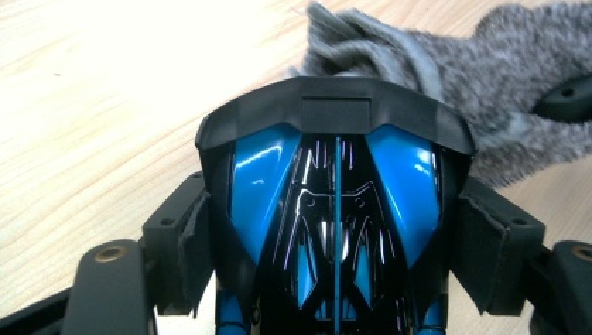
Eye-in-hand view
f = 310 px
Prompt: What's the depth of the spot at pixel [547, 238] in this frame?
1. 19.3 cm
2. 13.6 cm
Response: 1

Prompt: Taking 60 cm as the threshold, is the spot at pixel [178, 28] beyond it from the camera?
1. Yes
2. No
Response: 2

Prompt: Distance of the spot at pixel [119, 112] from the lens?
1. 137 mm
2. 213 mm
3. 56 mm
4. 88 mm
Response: 2

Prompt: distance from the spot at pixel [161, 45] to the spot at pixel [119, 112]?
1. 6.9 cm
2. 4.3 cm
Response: 1

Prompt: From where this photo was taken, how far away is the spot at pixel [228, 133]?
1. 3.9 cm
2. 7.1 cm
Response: 2

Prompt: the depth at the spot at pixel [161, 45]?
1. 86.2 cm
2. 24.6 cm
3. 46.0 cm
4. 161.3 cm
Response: 2

